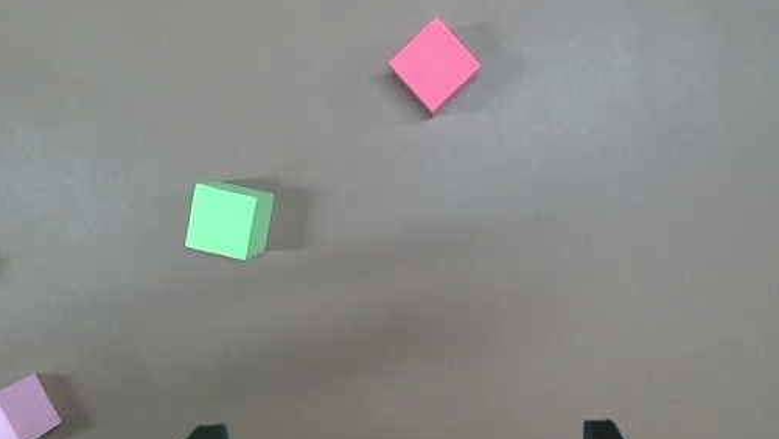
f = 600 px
Input: If a scanner bar swept this photo starting at its right side, which would it pass over sooner, the green block located at (232, 215) or the pink block located at (436, 64)?
Output: The pink block.
Input: With the camera looking straight north, which compass direction, west or east, leads from the green block located at (232, 215) toward the pink block located at (436, 64)?
Output: East.
